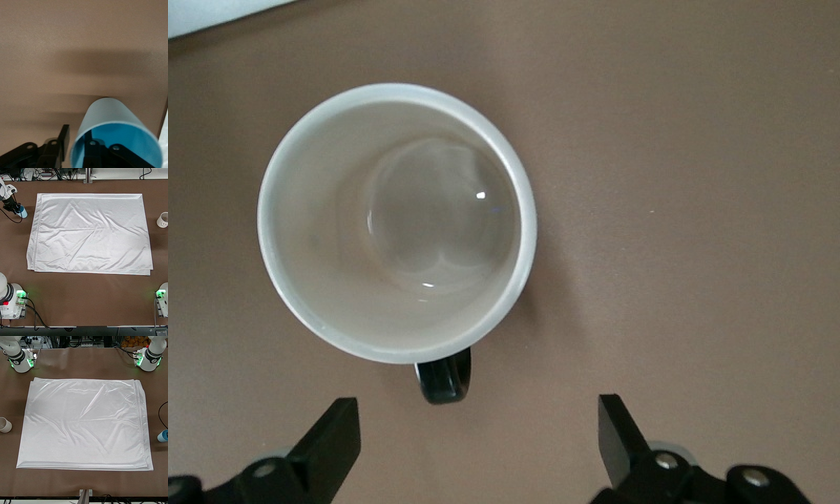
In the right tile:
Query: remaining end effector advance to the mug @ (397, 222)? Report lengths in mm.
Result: Approximately 68 mm.
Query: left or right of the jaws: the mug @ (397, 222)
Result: Left.
